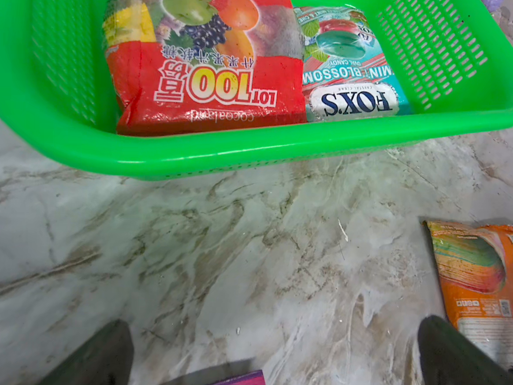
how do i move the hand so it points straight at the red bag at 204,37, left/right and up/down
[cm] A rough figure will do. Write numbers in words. Five centimetres left, seven centimetres up.
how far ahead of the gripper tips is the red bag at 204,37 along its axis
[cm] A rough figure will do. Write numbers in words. Fifteen centimetres.
